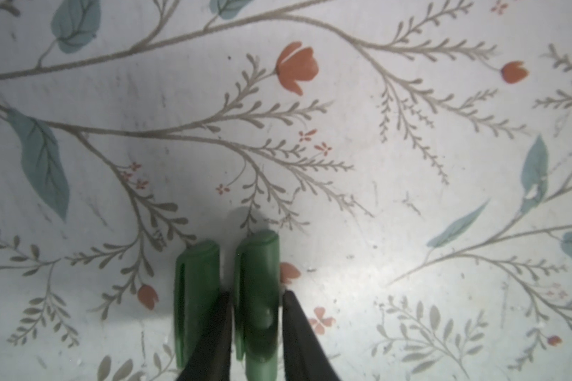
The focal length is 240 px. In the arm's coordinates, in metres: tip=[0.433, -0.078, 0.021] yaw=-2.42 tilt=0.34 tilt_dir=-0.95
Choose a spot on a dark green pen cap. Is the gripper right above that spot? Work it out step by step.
Dark green pen cap: at (257, 273)
Where the gripper would land: (255, 303)
Error right in the image ~ 0.001 m
Error up in the image ~ 0.015 m
Image right, in the arm's axes = (cos(yaw), sin(yaw)) = (cos(-2.42), sin(-2.42)) = (-0.751, -0.661)
Image up, in the arm's axes = (-sin(yaw), cos(yaw)) = (0.661, -0.751)
Move = error right * image right + error up * image up = 0.001 * (-0.751, -0.661) + 0.015 * (0.661, -0.751) = (0.009, -0.012) m
Goal = tip + move = (0.433, -0.078) + (0.009, -0.012) = (0.442, -0.090) m
Distance to move = sqrt(0.009**2 + (-0.012)**2) = 0.015 m
Lined up (within 0.02 m)? 0.015 < 0.02, so yes
